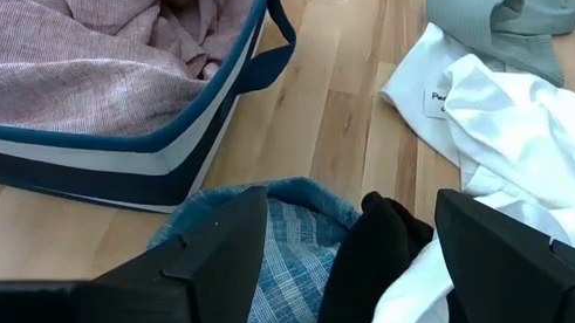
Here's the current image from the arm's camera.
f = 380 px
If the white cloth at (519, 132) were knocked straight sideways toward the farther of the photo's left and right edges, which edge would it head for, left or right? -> Left.
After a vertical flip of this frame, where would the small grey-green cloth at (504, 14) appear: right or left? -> Right.
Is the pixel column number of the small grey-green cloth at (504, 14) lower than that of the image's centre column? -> No.
